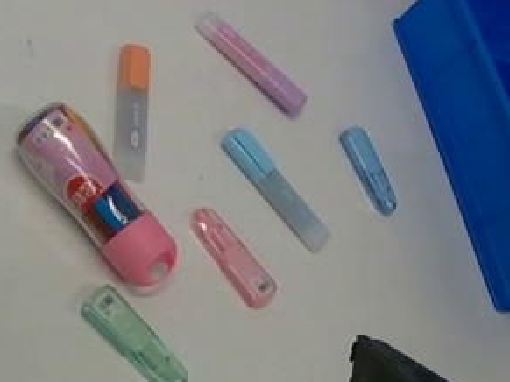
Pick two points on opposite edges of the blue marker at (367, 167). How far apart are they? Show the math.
Real span ≈ 8.5 cm
Edges: (348, 128), (390, 213)
Apparent span = √((390 - 348)² + (213 - 128)²) = 95 px
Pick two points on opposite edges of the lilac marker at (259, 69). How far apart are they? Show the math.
Real span ≈ 11.8 cm
Edges: (200, 16), (301, 108)
Apparent span = √((301 - 200)² + (108 - 16)²) = 137 px
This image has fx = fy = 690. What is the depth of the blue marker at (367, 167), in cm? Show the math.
Depth = focal length × real span / apparent span = 690 × 8.5 / 95 = 61.7 cm
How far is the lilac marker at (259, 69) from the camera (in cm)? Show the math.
Depth = focal length × real span / apparent span = 690 × 11.8 / 137 = 59.4 cm
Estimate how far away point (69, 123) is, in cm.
44.0
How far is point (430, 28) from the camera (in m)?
0.694
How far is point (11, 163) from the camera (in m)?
0.462
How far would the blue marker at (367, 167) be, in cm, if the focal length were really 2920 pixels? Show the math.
Depth = focal length × real span / apparent span = 2920 × 8.5 / 95 = 261.3 cm
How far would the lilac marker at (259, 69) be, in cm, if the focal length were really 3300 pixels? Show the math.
Depth = focal length × real span / apparent span = 3300 × 11.8 / 137 = 284.2 cm
